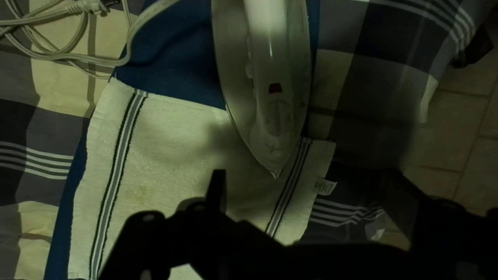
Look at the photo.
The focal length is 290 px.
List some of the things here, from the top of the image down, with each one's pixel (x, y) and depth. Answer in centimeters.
blue cloth: [173, 55]; 35.4 cm
white striped towel: [146, 151]; 38.1 cm

